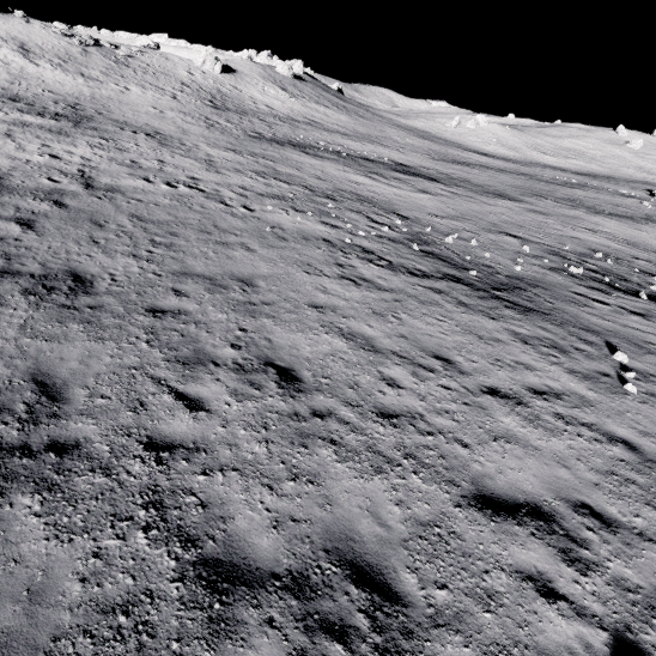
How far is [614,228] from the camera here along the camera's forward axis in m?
30.4

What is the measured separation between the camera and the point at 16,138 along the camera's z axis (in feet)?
61.6

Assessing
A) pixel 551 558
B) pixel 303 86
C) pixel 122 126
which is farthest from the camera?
pixel 303 86

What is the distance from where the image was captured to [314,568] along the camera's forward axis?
4873mm

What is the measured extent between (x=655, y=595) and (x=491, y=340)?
20.7ft

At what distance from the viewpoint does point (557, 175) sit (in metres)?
58.9

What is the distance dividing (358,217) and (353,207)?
161 centimetres

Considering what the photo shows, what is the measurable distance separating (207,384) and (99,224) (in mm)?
8744

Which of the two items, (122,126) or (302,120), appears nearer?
(122,126)

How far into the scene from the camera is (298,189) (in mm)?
21224

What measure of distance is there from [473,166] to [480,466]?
47864 millimetres

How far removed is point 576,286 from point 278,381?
14.6m

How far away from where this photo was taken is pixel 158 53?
52138 millimetres

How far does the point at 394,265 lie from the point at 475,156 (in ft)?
179

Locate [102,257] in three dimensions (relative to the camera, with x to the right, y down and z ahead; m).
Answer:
(-6.42, -2.00, 10.59)

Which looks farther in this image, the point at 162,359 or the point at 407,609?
the point at 162,359

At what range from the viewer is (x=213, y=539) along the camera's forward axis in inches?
192

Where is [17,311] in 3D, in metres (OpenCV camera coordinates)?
(-6.59, -0.35, 7.86)

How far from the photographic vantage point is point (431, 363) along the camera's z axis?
30.8ft

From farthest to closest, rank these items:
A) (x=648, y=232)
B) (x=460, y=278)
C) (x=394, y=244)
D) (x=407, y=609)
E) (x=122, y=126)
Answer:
(x=648, y=232)
(x=122, y=126)
(x=394, y=244)
(x=460, y=278)
(x=407, y=609)

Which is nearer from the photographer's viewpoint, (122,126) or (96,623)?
(96,623)

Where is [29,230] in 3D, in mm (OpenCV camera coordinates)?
(-8984, -2938, 11109)

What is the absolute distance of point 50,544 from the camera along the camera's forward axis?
439 cm
